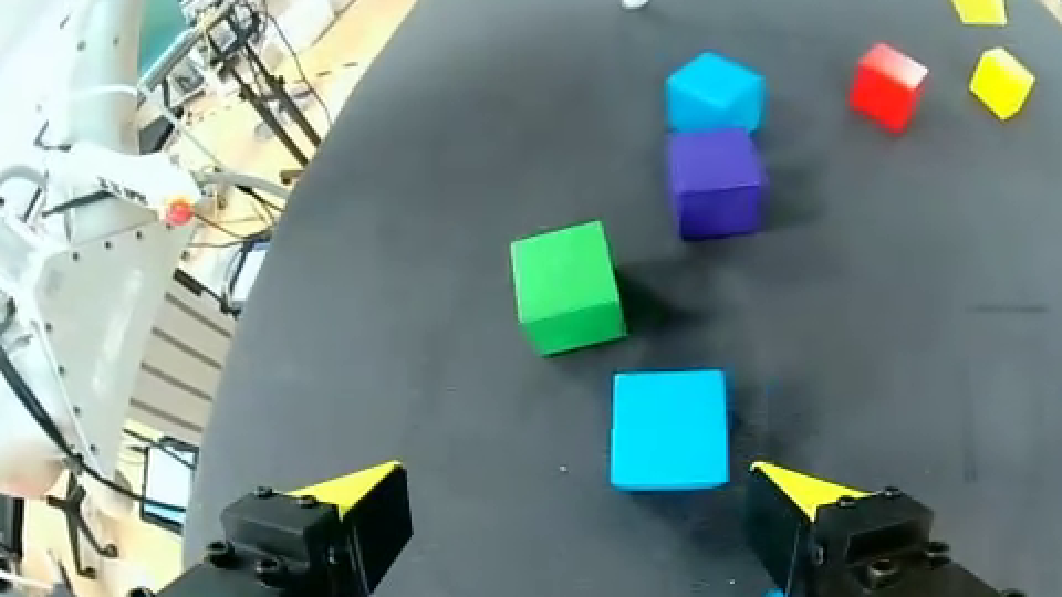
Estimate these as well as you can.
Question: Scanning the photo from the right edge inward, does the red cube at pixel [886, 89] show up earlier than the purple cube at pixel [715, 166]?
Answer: yes

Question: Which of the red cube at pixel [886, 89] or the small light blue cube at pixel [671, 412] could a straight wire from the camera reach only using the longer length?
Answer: the red cube

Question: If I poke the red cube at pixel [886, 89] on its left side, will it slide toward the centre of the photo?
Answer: no

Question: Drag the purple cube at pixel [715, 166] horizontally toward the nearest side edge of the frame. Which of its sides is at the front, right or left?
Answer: right

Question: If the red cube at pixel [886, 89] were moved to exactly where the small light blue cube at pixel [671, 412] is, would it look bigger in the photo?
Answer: yes

